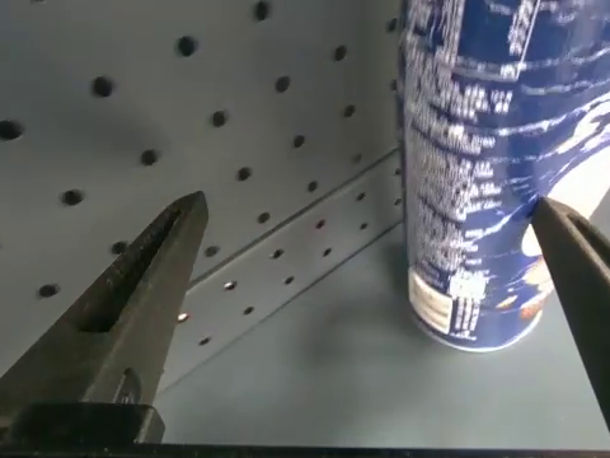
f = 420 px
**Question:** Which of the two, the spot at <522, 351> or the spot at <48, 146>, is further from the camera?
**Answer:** the spot at <522, 351>

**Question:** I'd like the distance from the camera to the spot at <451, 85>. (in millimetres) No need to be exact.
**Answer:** roughly 97 millimeters

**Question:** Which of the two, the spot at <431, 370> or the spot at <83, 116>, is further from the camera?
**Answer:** the spot at <431, 370>

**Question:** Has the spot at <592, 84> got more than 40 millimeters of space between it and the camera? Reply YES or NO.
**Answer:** YES

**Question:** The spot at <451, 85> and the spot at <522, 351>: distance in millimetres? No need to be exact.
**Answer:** roughly 144 millimeters

